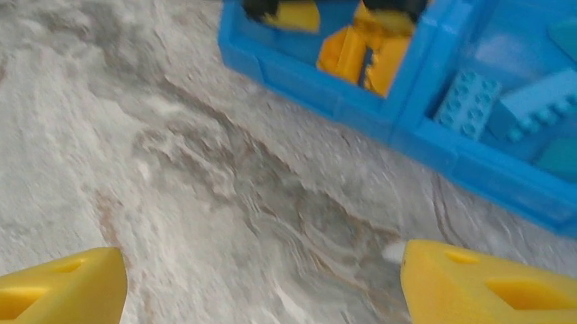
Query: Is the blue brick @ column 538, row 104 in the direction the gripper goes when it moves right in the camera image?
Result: Yes
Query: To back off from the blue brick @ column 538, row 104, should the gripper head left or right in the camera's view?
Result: Left
